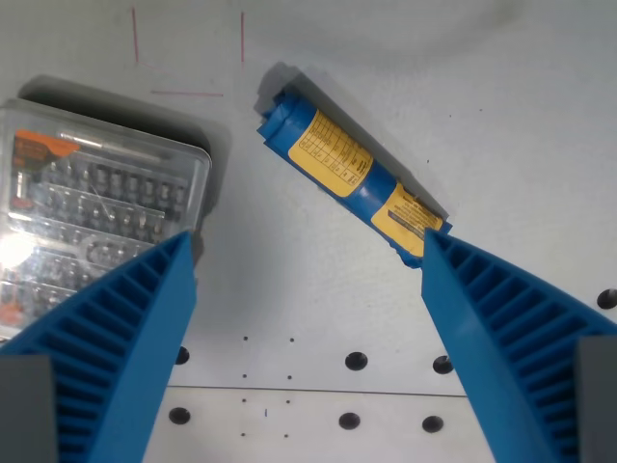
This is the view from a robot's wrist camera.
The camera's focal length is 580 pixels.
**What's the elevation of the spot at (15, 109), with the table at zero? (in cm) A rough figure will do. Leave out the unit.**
2

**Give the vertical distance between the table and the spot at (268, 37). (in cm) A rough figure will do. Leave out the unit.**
0

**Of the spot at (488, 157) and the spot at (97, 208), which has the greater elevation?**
spot at (97, 208)

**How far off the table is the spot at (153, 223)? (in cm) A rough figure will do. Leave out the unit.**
2

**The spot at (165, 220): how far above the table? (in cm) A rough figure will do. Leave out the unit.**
2

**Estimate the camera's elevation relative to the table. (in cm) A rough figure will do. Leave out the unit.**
38

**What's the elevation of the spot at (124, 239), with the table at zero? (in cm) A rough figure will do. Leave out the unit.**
2

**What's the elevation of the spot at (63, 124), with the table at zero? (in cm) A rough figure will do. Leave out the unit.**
2

